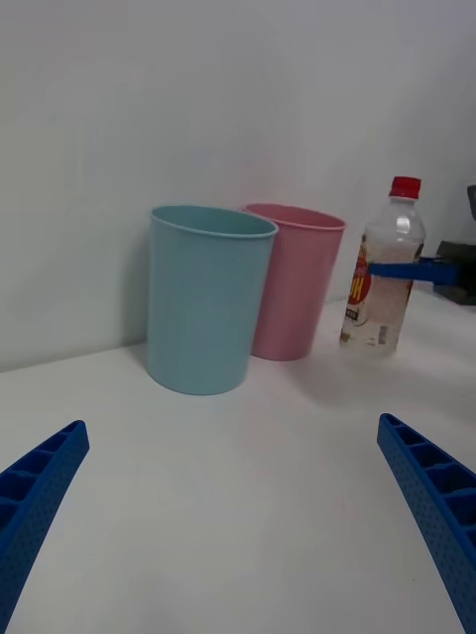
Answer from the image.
Input: Which would need the smaller protective sleeve, the red cap at x=401, y=185 or the light blue bin at x=207, y=282?
Output: The red cap
Input: If each had a box made to fit it snugly and you swapped their boxes, which would rattle around loosely, the light blue bin at x=207, y=282 or the red cap at x=401, y=185?
Output: The red cap
